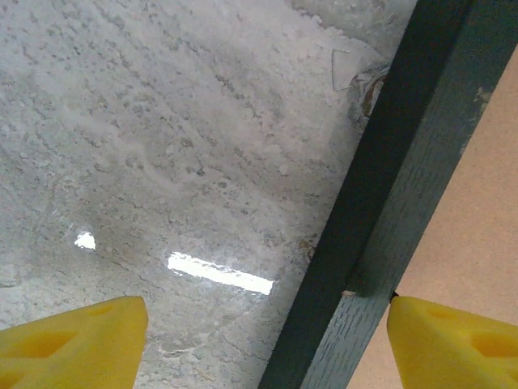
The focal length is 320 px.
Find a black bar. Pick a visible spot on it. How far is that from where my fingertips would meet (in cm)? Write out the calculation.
Where the fingertips would meet: pixel (267, 314), depth ~ 9.3 cm
Black bar: pixel (456, 42), depth ~ 8.1 cm
Forward = object depth - fingertip depth = 8.1 - 9.3 = -1.2 cm
Right of the fingertips ~ 4.8 cm
Down from the fingertips ~ -7.4 cm
Straight-line distance = sqrt(forward**2 + right**2 + down**2) = sqrt((-1.2)**2 + 4.8**2 + (-7.4)**2) = 8.9 cm
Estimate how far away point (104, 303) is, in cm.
8.3
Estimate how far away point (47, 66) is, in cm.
8.5
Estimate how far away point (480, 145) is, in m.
0.12
